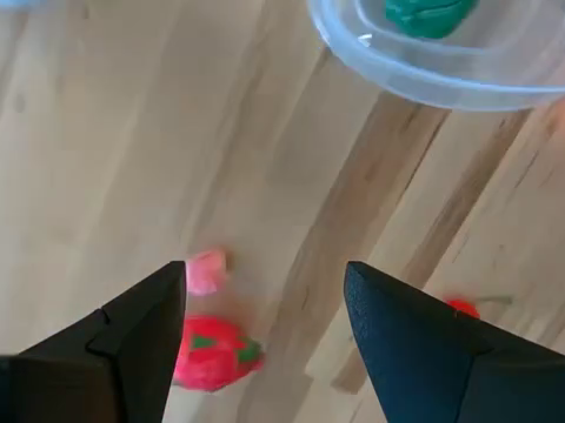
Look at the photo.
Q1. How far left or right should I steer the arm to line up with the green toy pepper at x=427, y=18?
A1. Right 90 mm

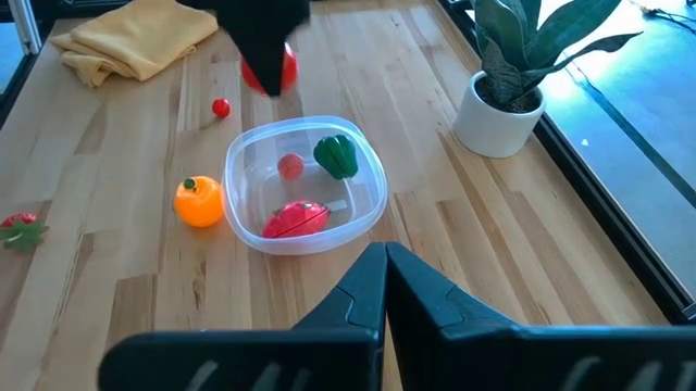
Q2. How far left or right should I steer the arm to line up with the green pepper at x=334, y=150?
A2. Left 31 mm

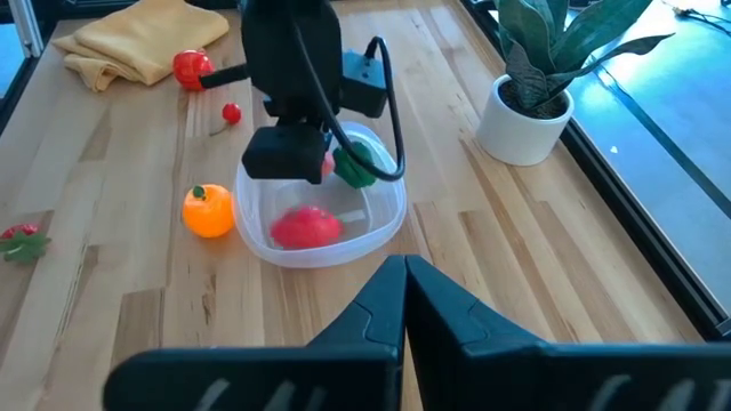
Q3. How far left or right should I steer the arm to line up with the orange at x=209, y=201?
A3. Left 172 mm

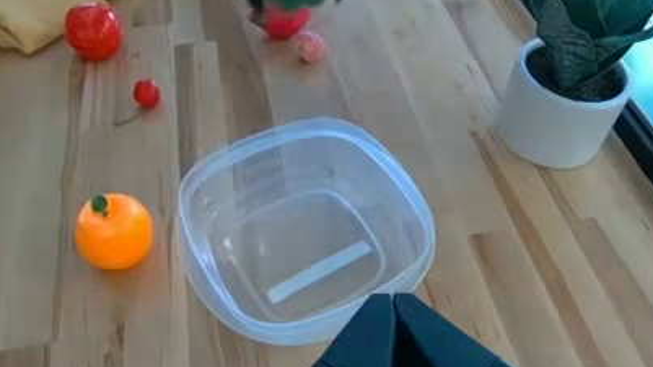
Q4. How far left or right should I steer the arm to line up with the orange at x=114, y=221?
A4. Left 172 mm

